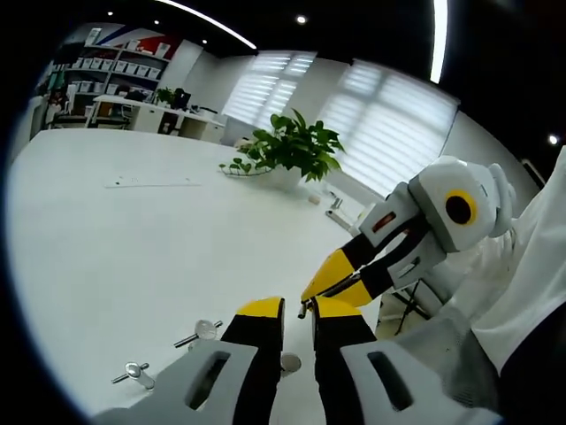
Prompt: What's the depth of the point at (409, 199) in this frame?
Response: 5.5 in from the camera.

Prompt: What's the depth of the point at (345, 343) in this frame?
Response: 2.4 in from the camera.

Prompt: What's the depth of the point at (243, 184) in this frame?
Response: 26.1 in from the camera.

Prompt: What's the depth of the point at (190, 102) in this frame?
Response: 152.7 in from the camera.

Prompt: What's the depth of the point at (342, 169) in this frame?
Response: 92.9 in from the camera.

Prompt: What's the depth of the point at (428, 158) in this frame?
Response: 71.5 in from the camera.

